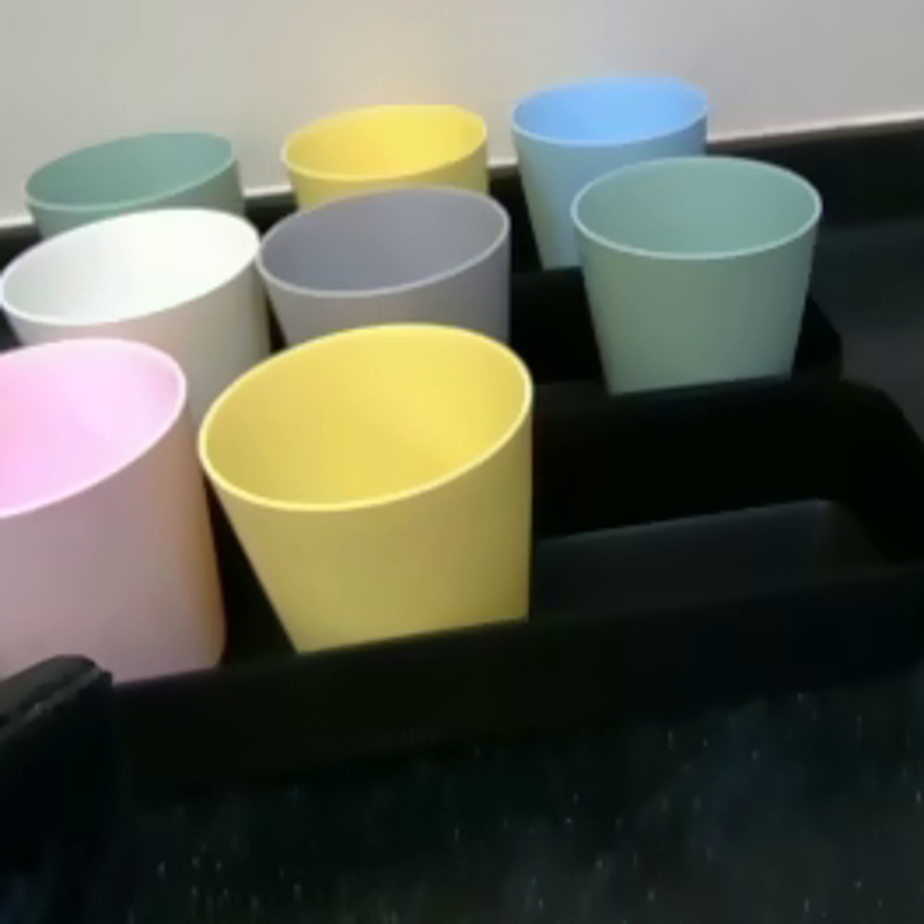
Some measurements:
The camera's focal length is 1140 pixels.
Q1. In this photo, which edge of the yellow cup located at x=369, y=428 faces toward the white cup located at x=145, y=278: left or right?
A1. left

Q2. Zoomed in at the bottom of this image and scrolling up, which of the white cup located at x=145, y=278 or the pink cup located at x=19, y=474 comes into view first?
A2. the pink cup

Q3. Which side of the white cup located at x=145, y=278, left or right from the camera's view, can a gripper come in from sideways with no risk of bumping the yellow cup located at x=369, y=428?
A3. left

